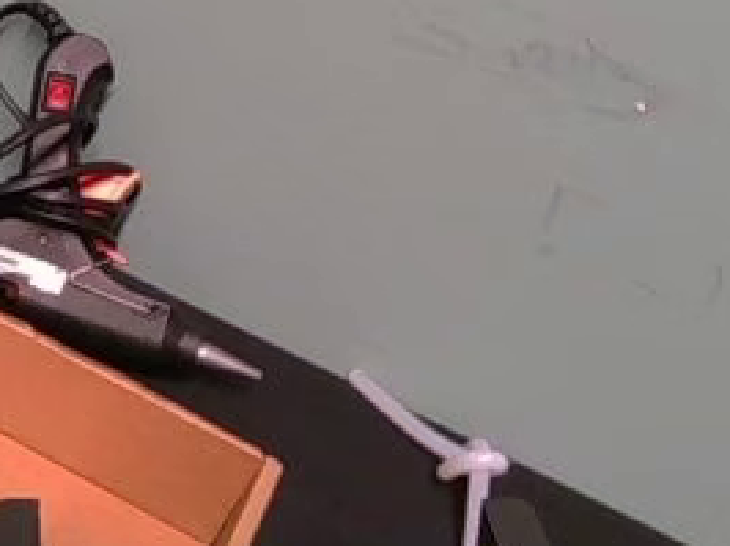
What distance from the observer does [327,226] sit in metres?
0.42

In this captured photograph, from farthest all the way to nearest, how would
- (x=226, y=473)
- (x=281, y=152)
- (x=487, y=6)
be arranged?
(x=281, y=152), (x=487, y=6), (x=226, y=473)

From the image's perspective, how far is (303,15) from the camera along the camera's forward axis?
0.38 metres

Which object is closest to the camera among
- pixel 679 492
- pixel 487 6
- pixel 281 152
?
pixel 487 6

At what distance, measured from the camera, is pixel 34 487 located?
1.057 feet

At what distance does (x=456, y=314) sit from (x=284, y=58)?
0.12 meters

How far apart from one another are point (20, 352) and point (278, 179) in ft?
0.43

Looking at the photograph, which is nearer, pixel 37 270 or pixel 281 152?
pixel 37 270

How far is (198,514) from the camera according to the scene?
13.04 inches

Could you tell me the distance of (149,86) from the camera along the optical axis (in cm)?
40.6

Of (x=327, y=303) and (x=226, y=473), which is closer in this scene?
(x=226, y=473)

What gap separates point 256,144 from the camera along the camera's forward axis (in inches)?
16.06

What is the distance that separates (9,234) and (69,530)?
11.4 cm

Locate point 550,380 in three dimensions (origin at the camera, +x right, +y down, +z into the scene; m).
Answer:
(0.069, 0.040, 0.428)

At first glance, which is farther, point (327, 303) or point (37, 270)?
point (327, 303)

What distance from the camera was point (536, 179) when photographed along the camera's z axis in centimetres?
39.4

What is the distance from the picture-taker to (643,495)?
17.44 inches

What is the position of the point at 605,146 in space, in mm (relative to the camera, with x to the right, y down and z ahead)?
(82, -44, 384)

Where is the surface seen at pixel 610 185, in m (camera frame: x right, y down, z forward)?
(0.084, -0.031, 0.389)

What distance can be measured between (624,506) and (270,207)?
7.19 inches

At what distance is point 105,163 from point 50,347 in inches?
3.76

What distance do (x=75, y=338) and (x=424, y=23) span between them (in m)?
0.17

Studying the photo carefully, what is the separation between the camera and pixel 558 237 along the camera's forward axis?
40.2 cm
